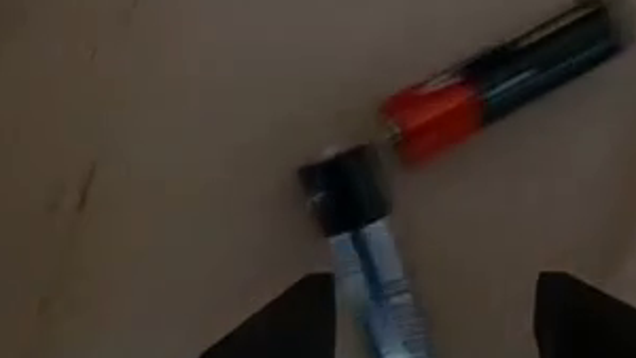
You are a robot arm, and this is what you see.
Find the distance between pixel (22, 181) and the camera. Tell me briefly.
Approximately 0.131 m.
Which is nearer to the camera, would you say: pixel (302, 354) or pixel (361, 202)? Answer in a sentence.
Pixel (302, 354) sits closer.
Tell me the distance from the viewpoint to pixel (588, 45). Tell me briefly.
Close to 0.126 m.
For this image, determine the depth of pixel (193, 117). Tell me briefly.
0.133 m.
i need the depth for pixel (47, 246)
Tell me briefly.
Depth: 0.132 m.
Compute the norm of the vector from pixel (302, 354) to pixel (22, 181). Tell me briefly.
Straight line: 0.074 m.
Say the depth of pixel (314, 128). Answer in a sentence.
It's about 0.135 m away.
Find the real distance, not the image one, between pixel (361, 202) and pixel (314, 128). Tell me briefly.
Somewhere around 0.019 m.
